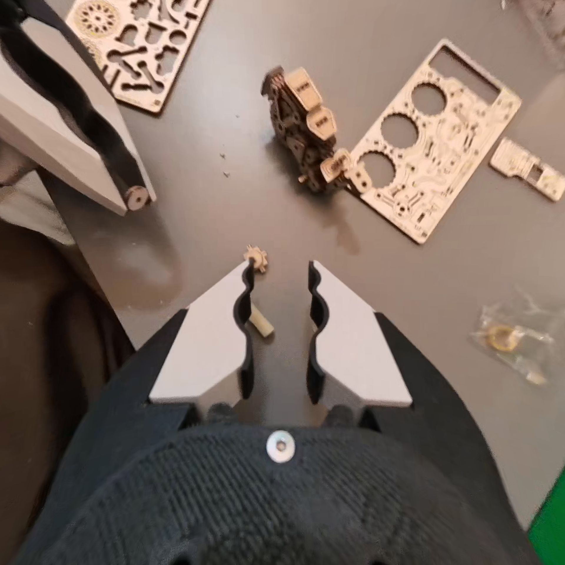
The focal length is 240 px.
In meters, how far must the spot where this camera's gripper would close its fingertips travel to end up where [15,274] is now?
0.192

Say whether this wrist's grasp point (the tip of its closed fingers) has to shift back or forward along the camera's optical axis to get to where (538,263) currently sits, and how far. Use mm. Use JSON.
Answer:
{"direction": "forward", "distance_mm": 46}

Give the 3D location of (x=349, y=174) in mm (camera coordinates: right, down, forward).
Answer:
(43, -69, 152)

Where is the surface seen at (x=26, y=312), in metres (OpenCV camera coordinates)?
(-0.173, 0.021, 0.160)

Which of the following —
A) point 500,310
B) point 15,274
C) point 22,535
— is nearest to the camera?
point 22,535

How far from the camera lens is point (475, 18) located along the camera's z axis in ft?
0.714

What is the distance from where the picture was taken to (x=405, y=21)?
0.211 meters

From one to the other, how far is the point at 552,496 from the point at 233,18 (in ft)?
1.477

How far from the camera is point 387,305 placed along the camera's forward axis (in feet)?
0.607

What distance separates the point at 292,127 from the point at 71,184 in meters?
0.135

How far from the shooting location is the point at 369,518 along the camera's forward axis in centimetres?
4.1

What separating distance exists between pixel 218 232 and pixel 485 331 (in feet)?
0.734

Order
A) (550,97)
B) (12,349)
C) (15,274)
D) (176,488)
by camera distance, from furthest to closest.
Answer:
(550,97) > (15,274) > (12,349) > (176,488)

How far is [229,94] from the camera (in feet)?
0.627

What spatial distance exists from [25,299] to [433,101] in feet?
1.162

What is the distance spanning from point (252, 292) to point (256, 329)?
0.088 feet

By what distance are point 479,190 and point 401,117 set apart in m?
0.091

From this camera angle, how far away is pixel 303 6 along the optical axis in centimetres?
20.4

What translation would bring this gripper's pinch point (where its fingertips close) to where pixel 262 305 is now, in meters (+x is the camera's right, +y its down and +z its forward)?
(-0.015, 0.031, 0.025)

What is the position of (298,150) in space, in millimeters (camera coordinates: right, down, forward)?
(11, -91, 164)

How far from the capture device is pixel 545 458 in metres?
0.182

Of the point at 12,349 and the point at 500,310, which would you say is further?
the point at 500,310

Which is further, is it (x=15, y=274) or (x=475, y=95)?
(x=475, y=95)

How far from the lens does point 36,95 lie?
104 mm

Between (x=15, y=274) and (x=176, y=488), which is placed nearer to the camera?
(x=176, y=488)

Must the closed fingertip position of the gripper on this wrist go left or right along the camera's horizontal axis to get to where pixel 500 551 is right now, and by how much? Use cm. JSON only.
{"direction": "right", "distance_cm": 3.5}

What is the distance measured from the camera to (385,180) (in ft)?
0.640
